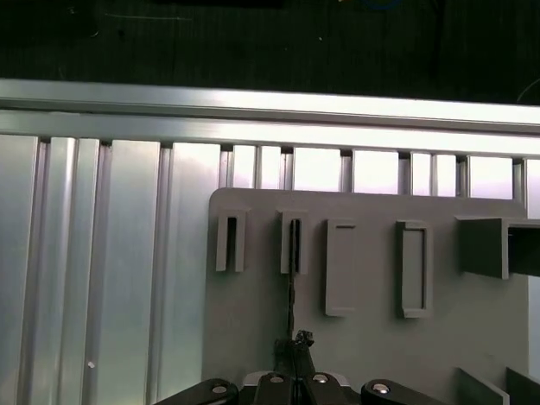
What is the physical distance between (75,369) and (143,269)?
0.075 m

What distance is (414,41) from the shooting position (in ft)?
3.578

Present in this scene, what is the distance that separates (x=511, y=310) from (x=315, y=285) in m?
0.129

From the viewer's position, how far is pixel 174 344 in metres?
0.214

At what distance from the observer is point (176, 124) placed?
0.737 ft

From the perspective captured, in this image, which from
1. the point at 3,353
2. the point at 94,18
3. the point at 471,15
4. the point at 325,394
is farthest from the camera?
the point at 471,15

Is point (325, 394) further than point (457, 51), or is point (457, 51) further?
point (457, 51)

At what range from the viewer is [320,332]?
0.696 feet

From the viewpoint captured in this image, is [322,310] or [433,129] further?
[433,129]

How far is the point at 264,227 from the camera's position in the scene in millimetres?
216

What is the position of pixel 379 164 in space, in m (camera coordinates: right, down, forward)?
(0.073, -0.025, 0.229)

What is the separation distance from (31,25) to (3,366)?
46.25 inches

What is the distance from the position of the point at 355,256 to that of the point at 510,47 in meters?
1.259

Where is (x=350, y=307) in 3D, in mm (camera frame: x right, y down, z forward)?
(48, 63, 205)

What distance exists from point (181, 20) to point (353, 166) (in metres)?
1.040

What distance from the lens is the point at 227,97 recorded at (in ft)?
0.743

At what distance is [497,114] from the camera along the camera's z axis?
0.234m

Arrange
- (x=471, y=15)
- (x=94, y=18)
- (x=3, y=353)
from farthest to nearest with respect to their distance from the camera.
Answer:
(x=471, y=15), (x=94, y=18), (x=3, y=353)

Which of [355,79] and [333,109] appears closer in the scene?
[333,109]

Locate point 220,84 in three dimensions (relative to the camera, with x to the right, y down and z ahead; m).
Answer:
(-0.150, -0.361, 1.047)

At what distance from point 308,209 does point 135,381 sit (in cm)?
15.4

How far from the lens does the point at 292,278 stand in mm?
201

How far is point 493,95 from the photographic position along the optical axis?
1089mm
